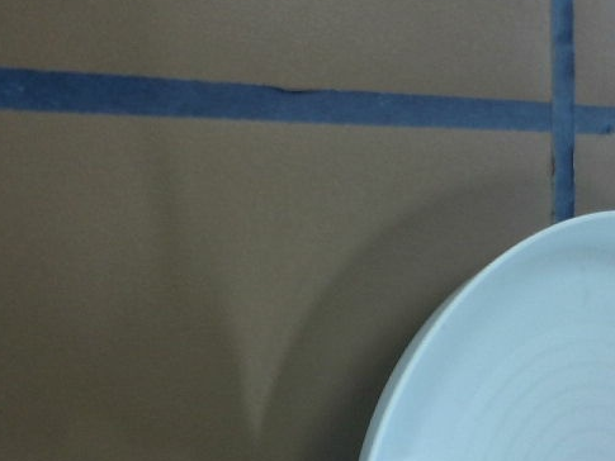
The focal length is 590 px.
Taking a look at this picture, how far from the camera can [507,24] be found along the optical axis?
0.189m

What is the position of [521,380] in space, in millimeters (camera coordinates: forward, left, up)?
(184, -67, -47)

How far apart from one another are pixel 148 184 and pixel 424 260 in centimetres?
8.3

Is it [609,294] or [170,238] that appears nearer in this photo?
[170,238]

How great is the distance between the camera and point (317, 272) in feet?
0.541

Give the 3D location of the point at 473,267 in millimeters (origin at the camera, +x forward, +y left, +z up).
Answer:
(184, -52, -12)

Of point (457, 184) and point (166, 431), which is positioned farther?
point (457, 184)

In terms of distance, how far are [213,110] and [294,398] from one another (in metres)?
0.081

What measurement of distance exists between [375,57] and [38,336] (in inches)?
4.59

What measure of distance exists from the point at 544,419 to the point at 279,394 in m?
0.089

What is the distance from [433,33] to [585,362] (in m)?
0.117

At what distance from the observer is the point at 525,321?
0.600ft

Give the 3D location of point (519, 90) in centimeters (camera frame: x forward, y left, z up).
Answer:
(19.0, -6.8, 4.5)

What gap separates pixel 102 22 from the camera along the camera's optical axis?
145 millimetres

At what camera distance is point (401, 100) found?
17.5cm

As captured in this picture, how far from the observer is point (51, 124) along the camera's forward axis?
0.461 feet

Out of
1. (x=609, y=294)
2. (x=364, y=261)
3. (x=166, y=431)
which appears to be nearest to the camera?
(x=166, y=431)

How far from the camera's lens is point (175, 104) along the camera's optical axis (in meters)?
0.151

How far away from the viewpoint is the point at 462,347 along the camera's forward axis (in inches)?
6.88

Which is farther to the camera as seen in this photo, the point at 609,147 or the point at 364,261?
the point at 609,147

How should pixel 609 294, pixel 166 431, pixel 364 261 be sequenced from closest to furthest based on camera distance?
pixel 166 431, pixel 364 261, pixel 609 294

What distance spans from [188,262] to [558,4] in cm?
14.8

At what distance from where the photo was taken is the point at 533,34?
19.2cm
